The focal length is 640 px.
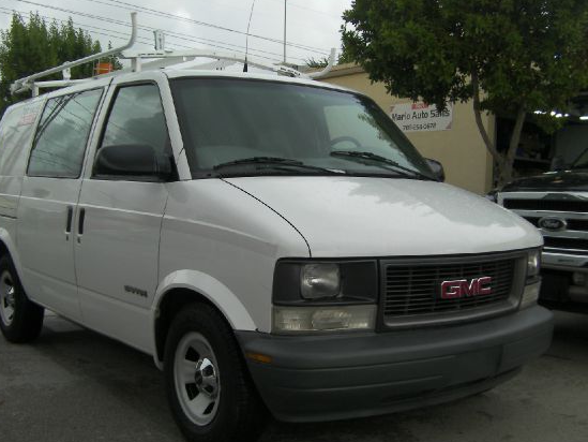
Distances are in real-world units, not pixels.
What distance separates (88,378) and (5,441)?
3.77 feet

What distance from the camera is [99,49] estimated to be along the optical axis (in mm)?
30564

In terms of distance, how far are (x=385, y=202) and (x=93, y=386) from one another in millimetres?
2493

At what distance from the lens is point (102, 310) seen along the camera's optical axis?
4.05 metres

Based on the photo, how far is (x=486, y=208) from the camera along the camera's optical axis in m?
3.73

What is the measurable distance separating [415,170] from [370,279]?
5.09ft

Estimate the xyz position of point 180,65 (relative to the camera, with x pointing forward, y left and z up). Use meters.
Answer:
(4.82, 0.85, 1.16)

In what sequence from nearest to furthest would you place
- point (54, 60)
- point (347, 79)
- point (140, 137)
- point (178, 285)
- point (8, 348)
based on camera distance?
1. point (178, 285)
2. point (140, 137)
3. point (8, 348)
4. point (347, 79)
5. point (54, 60)

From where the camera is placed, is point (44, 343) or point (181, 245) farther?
point (44, 343)

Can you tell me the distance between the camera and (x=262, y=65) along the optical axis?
200 inches

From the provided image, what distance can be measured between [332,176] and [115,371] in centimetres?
238

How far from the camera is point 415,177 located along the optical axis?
4.07 metres

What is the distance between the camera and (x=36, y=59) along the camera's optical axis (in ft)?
89.8

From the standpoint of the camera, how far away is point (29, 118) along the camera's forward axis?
18.3ft

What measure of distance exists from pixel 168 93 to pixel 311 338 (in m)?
1.76

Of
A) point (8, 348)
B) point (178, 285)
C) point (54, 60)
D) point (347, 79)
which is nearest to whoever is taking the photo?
point (178, 285)

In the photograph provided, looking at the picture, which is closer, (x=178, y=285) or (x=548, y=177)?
(x=178, y=285)

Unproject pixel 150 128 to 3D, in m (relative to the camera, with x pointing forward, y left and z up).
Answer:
(3.85, 0.86, 0.55)

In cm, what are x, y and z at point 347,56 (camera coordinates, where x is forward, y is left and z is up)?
(954, -80, 245)

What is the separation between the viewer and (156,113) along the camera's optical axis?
12.5ft

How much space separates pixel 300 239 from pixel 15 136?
3971 mm

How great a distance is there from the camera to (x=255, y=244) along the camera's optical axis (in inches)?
113

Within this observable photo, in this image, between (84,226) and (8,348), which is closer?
(84,226)
